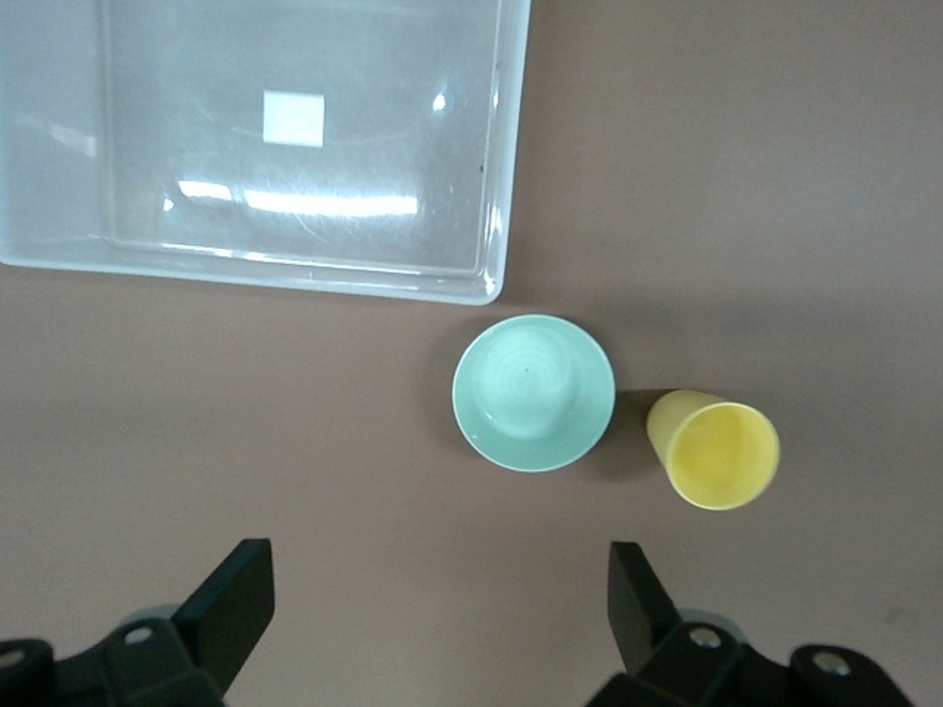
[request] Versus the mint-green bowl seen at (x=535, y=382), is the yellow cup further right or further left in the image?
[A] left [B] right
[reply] B
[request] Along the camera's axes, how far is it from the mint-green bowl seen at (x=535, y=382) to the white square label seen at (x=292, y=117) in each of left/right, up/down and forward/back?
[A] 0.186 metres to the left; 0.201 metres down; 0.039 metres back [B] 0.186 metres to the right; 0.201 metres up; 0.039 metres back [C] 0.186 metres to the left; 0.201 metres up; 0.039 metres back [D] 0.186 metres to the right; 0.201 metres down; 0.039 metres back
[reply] C
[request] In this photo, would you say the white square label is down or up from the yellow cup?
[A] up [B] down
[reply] A
